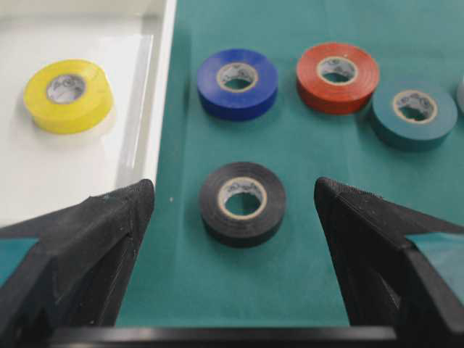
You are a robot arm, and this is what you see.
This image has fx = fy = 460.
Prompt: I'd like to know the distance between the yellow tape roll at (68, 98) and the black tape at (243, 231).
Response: ~206 mm

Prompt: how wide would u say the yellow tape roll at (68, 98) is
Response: ~71 mm

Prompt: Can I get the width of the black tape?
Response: ~64 mm

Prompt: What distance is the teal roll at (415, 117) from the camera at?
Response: ~410 mm

